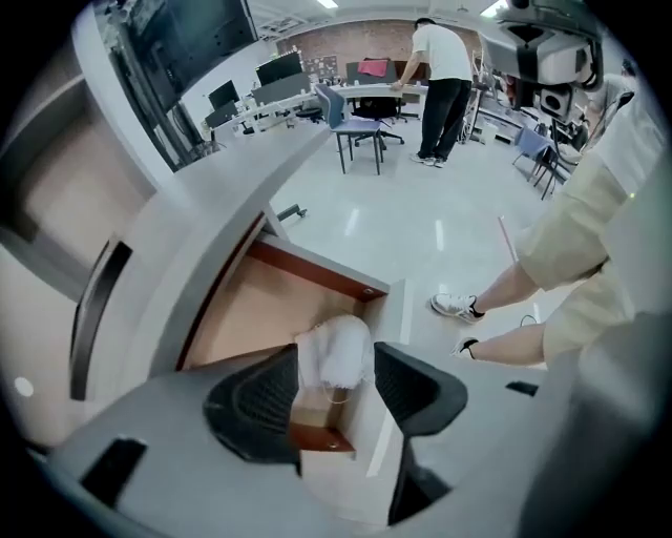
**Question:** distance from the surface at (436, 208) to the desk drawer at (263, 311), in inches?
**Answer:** 53.1 in

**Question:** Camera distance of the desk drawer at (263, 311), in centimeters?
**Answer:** 17.5 cm

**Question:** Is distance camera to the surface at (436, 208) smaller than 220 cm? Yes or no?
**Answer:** yes

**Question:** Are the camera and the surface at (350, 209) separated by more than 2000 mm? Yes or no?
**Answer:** no

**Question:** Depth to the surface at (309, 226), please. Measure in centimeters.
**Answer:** 113.0 cm

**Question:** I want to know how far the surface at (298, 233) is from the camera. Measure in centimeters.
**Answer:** 110.7 cm

